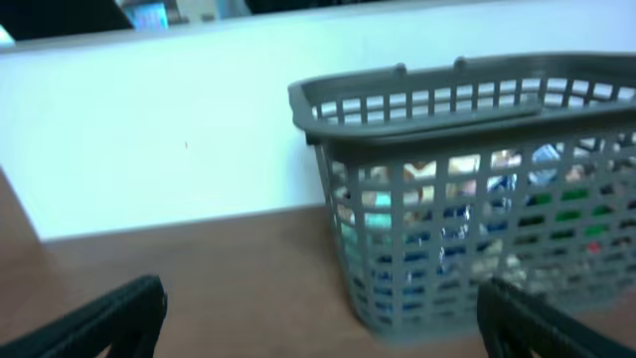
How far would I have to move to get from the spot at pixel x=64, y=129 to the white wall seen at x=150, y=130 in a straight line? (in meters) I get 0.158 meters.
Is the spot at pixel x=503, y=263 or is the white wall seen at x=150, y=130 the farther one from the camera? The white wall seen at x=150, y=130 is the farther one.
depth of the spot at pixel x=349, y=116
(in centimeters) The depth is 51.5 centimeters.
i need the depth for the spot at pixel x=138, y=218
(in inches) 27.2 inches or so.
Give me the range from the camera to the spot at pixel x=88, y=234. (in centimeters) 68.8 centimeters from the camera.
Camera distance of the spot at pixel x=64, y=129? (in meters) I'd say 0.603 meters.
